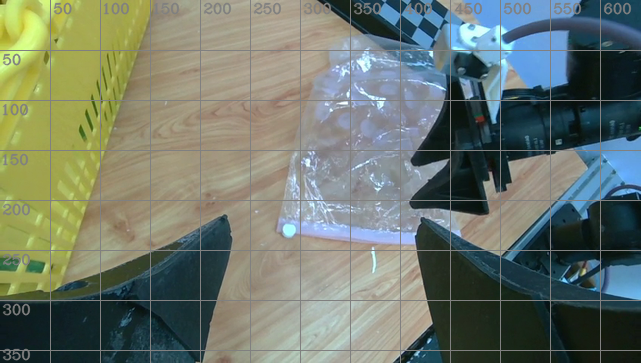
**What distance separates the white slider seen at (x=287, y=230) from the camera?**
15.5 inches

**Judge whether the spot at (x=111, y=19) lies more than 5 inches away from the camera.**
Yes

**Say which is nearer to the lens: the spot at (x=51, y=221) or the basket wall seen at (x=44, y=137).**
The basket wall seen at (x=44, y=137)

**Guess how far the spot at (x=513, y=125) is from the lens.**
10.9 inches

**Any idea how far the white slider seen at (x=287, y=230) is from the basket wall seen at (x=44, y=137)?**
9.8 inches

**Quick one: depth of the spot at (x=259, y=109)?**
17.4 inches

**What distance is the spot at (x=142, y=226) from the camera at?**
13.5 inches

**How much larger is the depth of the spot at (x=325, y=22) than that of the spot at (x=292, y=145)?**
4.2 inches

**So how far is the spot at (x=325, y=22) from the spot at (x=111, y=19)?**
14.0 inches

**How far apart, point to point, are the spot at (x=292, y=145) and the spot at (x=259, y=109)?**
2.6 inches

